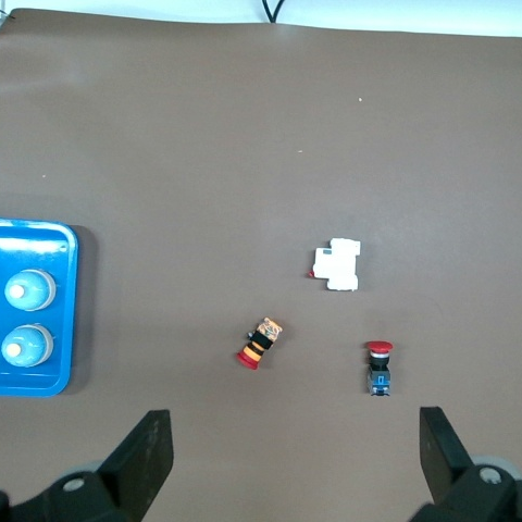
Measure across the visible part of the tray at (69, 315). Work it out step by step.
True size ≈ 26.6 cm
Edges: (26, 220), (26, 396)
Apparent size = 396 - 220 = 176 px
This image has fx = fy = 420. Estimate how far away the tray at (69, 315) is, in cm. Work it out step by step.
Depth = focal length * true size / apparent size = 420 * 26.6 / 176 = 63.5 cm
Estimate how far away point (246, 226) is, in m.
0.67
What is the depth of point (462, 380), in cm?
67.4
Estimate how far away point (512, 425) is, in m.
0.68
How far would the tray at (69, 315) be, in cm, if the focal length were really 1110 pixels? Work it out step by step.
Depth = focal length * true size / apparent size = 1110 * 26.6 / 176 = 167.8 cm
